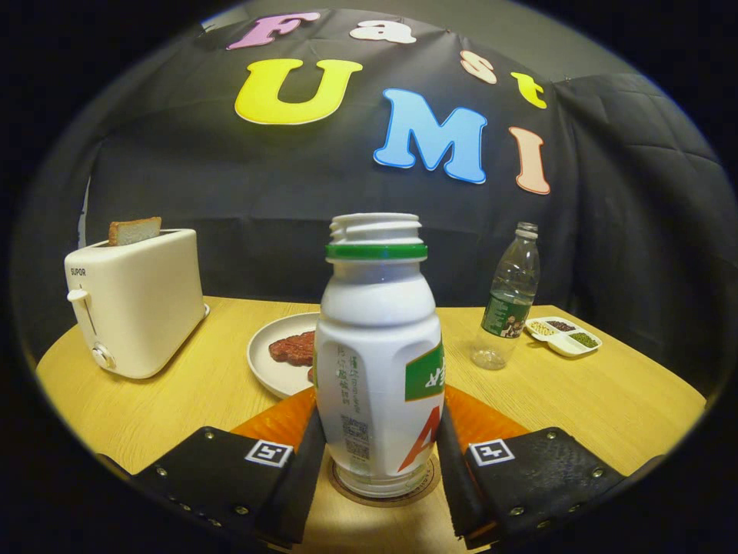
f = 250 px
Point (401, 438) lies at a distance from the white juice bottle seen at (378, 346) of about 52 millimeters.
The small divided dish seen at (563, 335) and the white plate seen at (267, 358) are 515 millimeters apart.
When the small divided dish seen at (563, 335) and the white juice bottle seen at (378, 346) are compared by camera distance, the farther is the small divided dish.
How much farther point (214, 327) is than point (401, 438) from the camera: 239 millimeters.
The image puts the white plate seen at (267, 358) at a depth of 264 millimeters.
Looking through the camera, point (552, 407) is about 203 millimeters away.
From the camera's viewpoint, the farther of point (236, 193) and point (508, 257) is point (236, 193).
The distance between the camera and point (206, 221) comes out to 450 millimeters.
